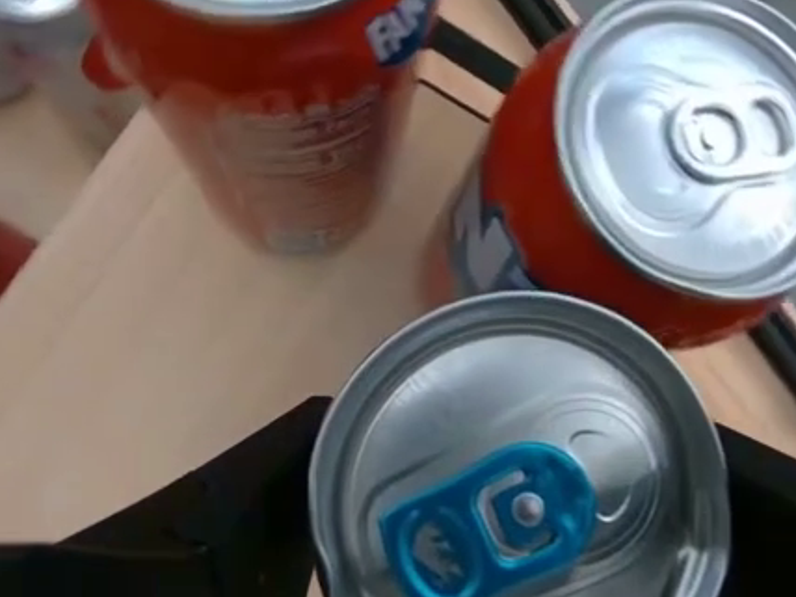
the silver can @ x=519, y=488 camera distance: 77 millimetres
